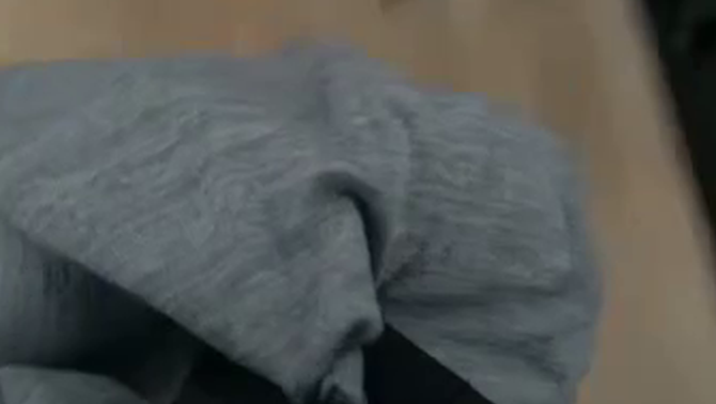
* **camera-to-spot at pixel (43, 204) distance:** 10.0 centimeters
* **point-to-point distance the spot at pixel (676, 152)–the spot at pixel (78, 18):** 33.6 centimeters
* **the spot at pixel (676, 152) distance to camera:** 40.4 centimeters
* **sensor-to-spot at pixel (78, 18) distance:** 36.6 centimeters
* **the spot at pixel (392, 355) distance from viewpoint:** 8.4 centimeters
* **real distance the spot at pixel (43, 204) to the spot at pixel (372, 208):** 5.0 centimeters
